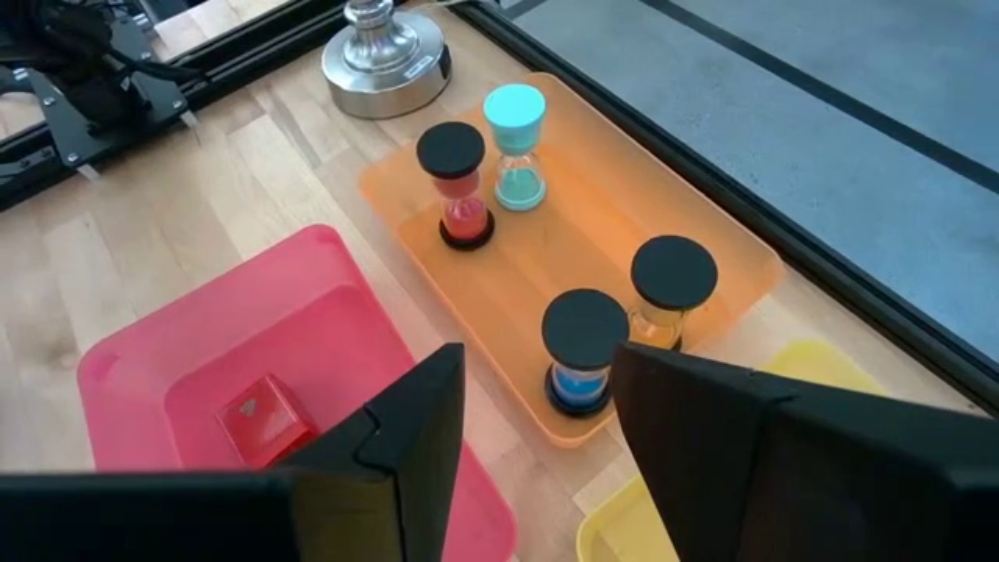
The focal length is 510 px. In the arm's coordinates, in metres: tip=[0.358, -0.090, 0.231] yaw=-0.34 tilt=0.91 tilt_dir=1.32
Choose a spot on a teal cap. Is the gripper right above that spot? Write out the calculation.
Teal cap: pixel (515, 102)
Going straight down, the gripper lands at: (561, 511)
Offset right in the image ≈ -0.015 m
Offset up in the image ≈ 0.259 m
Image right, in the arm's axes = (cos(yaw), sin(yaw)) = (cos(-0.34), sin(-0.34)) = (0.943, -0.333)
Image up, in the arm's axes = (-sin(yaw), cos(yaw)) = (0.333, 0.943)
Move = offset right × image right + offset up × image up = -0.015 × (0.943, -0.333) + 0.259 × (0.333, 0.943) = (0.072, 0.249) m
Goal = tip + move = (0.358, -0.090) + (0.072, 0.249) = (0.430, 0.159) m
Distance to move = √(0.072² + 0.249²) = 0.259 m
Lined up (within 0.02 m)? 0.259 ≥ 0.02, so no
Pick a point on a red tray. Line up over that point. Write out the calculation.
Red tray: pixel (286, 319)
Going straight down, the gripper lands at: (561, 511)
Offset right in the image ≈ -0.210 m
Offset up in the image ≈ 0.143 m
Image right, in the arm's axes = (cos(yaw), sin(yaw)) = (cos(-0.34), sin(-0.34)) = (0.943, -0.333)
Image up, in the arm's axes = (-sin(yaw), cos(yaw)) = (0.333, 0.943)
Move = offset right × image right + offset up × image up = -0.210 × (0.943, -0.333) + 0.143 × (0.333, 0.943) = (-0.150, 0.205) m
Goal = tip + move = (0.358, -0.090) + (-0.150, 0.205) = (0.208, 0.115) m
Distance to move = √((-0.150)² + 0.205²) = 0.254 m
Already lined up (within 0.02 m)? 0.254 ≥ 0.02, so no
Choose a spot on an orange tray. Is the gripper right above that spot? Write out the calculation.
Orange tray: pixel (559, 248)
Going straight down, the gripper lands at: (561, 511)
Offset right in the image ≈ 0.011 m
Offset up in the image ≈ 0.198 m
Image right, in the arm's axes = (cos(yaw), sin(yaw)) = (cos(-0.34), sin(-0.34)) = (0.943, -0.333)
Image up, in the arm's axes = (-sin(yaw), cos(yaw)) = (0.333, 0.943)
Move = offset right × image right + offset up × image up = 0.011 × (0.943, -0.333) + 0.198 × (0.333, 0.943) = (0.076, 0.183) m
Goal = tip + move = (0.358, -0.090) + (0.076, 0.183) = (0.434, 0.093) m
Distance to move = √(0.076² + 0.183²) = 0.198 m
Lined up (within 0.02 m)? 0.198 ≥ 0.02, so no
